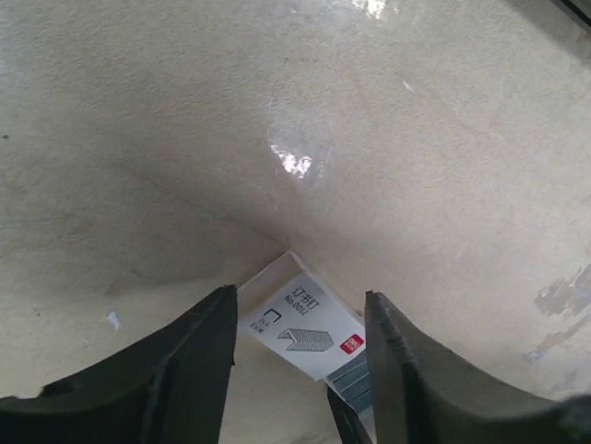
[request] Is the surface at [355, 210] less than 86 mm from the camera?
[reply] No.
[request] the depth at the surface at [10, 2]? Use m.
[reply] Depth: 0.103 m.
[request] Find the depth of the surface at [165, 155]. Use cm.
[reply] Somewhere near 13.3 cm.
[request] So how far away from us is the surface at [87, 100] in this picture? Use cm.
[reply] The camera is 11.9 cm from the surface at [87, 100].
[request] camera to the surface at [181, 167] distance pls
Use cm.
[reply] That's 13.7 cm.
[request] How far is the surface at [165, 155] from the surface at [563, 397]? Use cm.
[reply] 36.0 cm or so.
